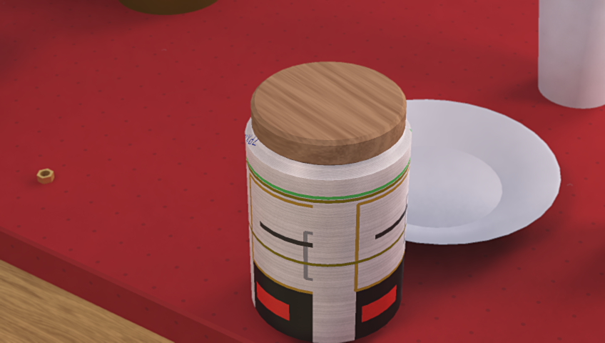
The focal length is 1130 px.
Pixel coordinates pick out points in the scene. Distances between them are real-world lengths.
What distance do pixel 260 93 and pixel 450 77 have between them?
0.31 meters

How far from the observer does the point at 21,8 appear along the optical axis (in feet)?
3.12

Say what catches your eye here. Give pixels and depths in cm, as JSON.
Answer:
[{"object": "jar", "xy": [327, 200], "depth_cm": 55.8}]

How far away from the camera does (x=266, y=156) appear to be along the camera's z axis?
564mm

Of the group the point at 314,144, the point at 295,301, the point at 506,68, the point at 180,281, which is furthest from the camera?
the point at 506,68

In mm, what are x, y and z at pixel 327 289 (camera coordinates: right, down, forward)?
(13, 62, 591)

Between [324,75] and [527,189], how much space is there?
192 millimetres

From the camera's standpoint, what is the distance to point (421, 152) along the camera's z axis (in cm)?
76.7

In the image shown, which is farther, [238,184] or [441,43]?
[441,43]

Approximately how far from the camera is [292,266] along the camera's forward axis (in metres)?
0.59

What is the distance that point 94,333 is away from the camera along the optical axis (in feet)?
5.46

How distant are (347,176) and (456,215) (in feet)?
0.58

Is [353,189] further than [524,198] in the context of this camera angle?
No

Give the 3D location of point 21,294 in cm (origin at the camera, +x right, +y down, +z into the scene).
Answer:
(-43.4, 18.9, 173.7)

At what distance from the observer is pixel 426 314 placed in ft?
2.10

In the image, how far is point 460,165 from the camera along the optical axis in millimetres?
754

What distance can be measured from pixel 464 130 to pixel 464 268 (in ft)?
0.44

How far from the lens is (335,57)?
881 millimetres
